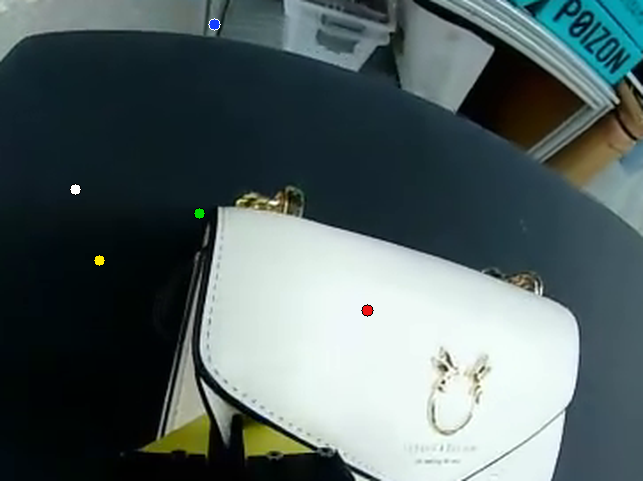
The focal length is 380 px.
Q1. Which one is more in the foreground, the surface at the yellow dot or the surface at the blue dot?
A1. the surface at the yellow dot

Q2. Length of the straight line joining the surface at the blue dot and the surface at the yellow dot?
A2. around 68.1 centimeters

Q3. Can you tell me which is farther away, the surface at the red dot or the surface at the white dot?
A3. the surface at the white dot

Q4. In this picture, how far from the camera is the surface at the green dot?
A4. around 18.2 centimeters

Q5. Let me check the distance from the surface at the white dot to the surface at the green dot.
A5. around 6.8 centimeters

